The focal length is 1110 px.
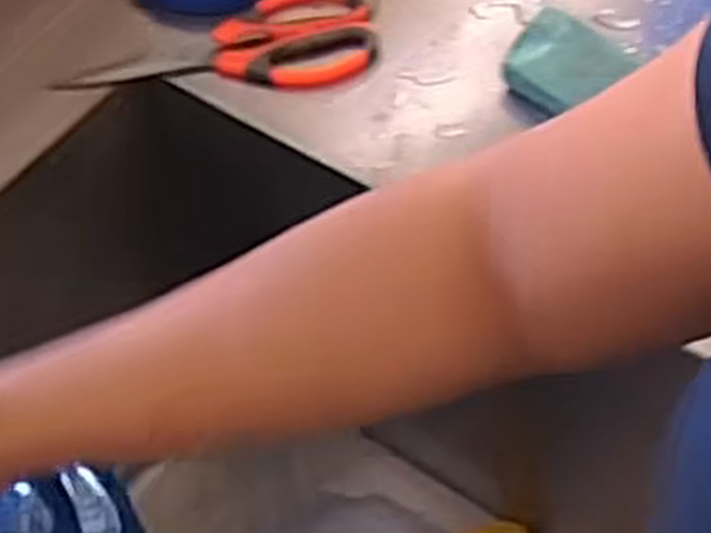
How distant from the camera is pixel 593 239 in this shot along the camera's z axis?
369 millimetres

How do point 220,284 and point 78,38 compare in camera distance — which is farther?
point 78,38

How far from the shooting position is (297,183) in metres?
0.687

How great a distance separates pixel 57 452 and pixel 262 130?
0.948ft

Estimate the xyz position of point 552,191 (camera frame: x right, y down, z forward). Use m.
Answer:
(0.068, -0.026, 0.381)

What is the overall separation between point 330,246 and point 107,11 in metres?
0.418

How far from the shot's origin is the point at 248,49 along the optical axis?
0.721 m

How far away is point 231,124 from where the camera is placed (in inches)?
27.59

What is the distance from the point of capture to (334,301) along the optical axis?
0.424 m

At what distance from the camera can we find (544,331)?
15.57 inches

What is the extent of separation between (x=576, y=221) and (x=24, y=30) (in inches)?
19.45

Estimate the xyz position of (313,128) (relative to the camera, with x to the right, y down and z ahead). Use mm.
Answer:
(-25, -84, 683)

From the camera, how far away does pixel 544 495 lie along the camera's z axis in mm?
909

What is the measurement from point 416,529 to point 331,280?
0.555 meters

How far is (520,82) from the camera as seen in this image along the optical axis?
0.669 metres

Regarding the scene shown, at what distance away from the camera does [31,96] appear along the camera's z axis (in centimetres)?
71.6

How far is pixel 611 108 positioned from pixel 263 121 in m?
0.353

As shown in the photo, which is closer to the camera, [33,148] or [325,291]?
[325,291]

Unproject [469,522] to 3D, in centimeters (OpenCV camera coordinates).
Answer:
(9.5, 21.3, 92.9)

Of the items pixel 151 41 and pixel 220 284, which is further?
pixel 151 41

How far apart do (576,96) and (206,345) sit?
1.052 ft
